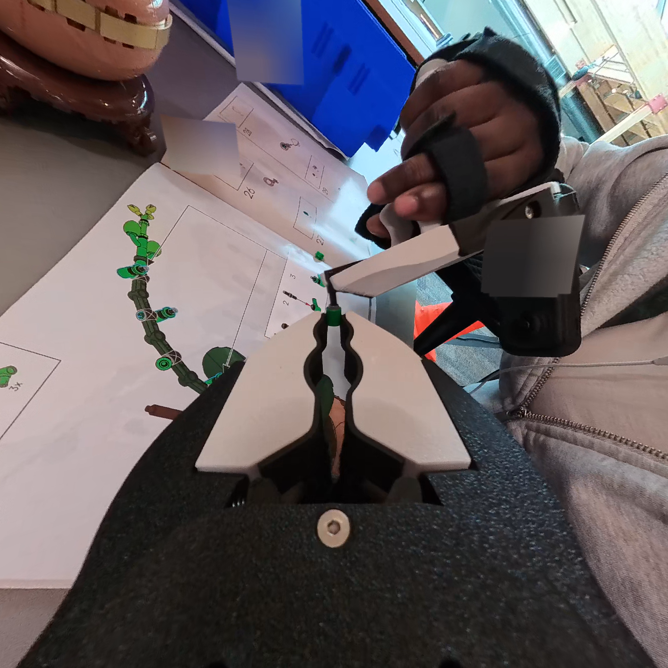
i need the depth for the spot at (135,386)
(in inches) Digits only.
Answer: 4.5
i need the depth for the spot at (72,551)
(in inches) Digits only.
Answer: 3.3
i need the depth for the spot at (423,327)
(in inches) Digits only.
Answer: 58.0
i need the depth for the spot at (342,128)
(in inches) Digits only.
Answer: 12.7
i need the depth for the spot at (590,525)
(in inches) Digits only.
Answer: 6.6
